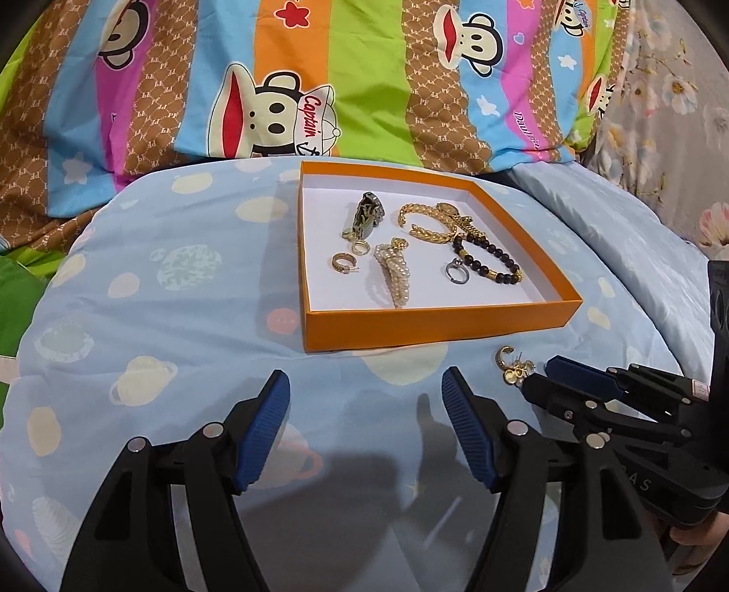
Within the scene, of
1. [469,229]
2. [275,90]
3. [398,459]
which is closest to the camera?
[398,459]

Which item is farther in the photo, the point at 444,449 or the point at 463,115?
the point at 463,115

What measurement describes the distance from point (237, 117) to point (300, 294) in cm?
35.3

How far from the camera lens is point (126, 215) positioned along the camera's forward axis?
0.208 m

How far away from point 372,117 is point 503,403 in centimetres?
47.5

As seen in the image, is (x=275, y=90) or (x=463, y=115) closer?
(x=275, y=90)

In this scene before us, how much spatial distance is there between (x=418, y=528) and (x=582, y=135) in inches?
46.44

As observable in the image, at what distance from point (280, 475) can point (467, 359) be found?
12.2cm

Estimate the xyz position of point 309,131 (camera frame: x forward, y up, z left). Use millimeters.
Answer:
(393, 258, 85)

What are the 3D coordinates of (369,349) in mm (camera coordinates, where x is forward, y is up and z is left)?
(158, -30, -3)

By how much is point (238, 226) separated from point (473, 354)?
203mm

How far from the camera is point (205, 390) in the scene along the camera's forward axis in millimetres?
122

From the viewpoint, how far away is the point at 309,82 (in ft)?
1.204

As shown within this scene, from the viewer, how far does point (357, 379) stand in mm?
144

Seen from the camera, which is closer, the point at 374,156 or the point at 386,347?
the point at 386,347

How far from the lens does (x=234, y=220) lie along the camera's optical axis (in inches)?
8.75

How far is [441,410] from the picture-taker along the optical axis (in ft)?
0.452

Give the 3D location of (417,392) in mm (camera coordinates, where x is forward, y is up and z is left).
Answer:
(144, -51, -28)

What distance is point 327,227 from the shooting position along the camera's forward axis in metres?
0.235

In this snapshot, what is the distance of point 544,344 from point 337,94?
45.9 centimetres

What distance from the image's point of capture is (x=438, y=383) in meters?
0.149

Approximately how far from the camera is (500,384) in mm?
154

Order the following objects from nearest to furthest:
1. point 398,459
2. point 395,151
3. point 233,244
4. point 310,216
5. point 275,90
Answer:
point 398,459 < point 233,244 < point 310,216 < point 275,90 < point 395,151
